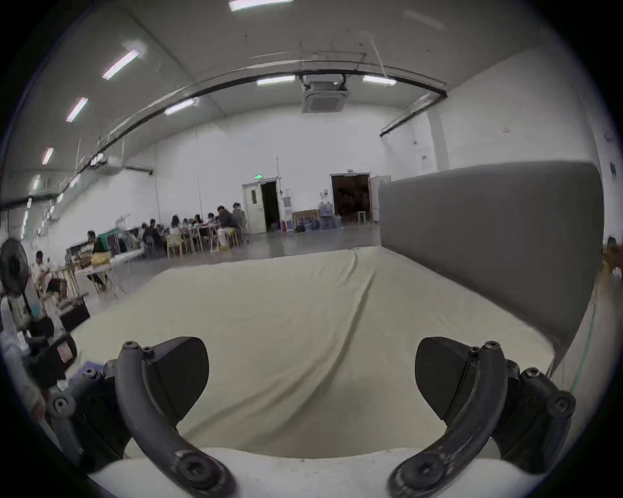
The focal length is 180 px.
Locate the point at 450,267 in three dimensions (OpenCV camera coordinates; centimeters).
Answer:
(65.7, 8.7, 70.9)

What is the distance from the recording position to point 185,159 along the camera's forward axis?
245.20 inches

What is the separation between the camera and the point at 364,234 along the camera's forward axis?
5102 millimetres

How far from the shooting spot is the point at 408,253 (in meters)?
1.09

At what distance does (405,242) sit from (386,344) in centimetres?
84.7

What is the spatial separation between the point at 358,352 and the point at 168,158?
9810 mm

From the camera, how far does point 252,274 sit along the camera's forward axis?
1.13 m

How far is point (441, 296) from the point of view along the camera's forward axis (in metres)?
0.61

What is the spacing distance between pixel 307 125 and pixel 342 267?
24.157 ft

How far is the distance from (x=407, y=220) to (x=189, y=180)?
27.726ft

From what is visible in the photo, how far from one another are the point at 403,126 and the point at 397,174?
2.47 metres

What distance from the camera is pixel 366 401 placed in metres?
0.28

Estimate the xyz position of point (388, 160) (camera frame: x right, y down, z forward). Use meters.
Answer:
(3.336, -3.861, 6.943)

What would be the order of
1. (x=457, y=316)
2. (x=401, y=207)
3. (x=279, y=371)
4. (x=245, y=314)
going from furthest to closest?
(x=401, y=207) > (x=245, y=314) > (x=457, y=316) > (x=279, y=371)

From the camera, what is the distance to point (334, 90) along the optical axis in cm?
294.2

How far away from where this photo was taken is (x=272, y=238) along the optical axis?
6.06m

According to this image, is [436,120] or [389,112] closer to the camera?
[436,120]

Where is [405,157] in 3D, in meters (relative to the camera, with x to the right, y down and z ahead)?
(4.242, -4.130, 6.943)

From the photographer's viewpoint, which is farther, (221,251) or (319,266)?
(221,251)

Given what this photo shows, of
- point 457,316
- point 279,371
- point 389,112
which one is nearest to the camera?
point 279,371

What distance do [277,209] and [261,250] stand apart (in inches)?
134.96

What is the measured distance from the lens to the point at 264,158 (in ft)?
21.65

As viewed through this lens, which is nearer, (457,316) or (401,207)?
(457,316)
